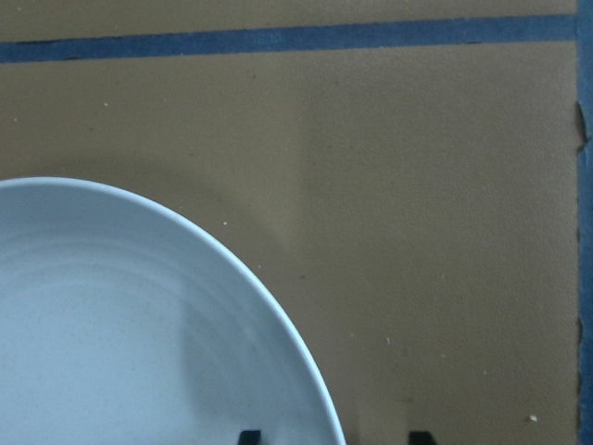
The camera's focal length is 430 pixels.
Judging by eye, the surface at <354, 196> is 165 mm from the camera.
The surface at <474, 327> is at a depth of 154 mm.
Seen from the camera, the surface at <141, 296> lies at a depth of 169 mm.
The surface at <382, 185> and the surface at <474, 327> sit about 61 mm from each other.
